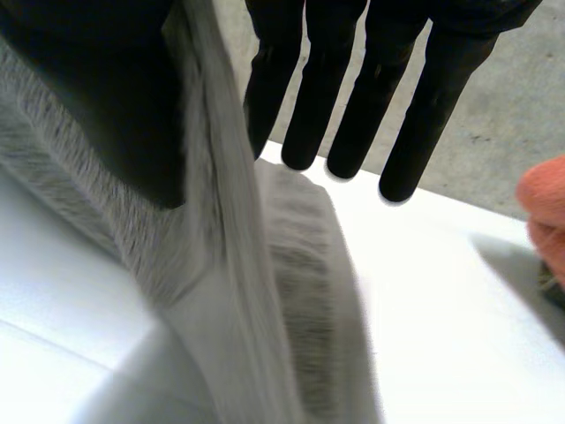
the orange cloth at <547, 208> vs the spot at pixel <373, 246> closest	The orange cloth at <547, 208>
far object the spot at pixel <478, 312> vs the spot at pixel <30, 387>	The spot at pixel <478, 312>
the spot at pixel <332, 385> z-depth	0.163 m
distance camera to the spot at pixel <18, 400>	0.123 m
estimated depth of the spot at pixel <553, 170>	0.272 m
